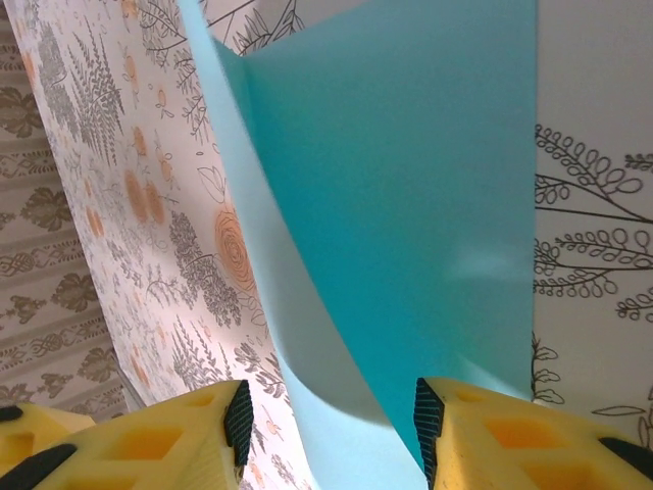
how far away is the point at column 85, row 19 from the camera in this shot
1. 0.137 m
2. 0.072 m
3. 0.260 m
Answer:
3. 0.260 m
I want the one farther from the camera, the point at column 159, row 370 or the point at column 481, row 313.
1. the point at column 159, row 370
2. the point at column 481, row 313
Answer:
1. the point at column 159, row 370
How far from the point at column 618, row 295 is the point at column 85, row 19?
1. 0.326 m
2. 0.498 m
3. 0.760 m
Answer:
1. 0.326 m
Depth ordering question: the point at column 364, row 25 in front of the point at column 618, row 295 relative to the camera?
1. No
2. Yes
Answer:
1. No
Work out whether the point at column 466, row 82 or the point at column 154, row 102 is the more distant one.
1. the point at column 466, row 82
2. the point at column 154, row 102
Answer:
2. the point at column 154, row 102
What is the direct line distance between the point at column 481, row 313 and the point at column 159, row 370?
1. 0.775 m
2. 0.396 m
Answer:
2. 0.396 m
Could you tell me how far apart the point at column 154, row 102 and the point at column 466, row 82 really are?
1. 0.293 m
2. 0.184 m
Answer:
2. 0.184 m
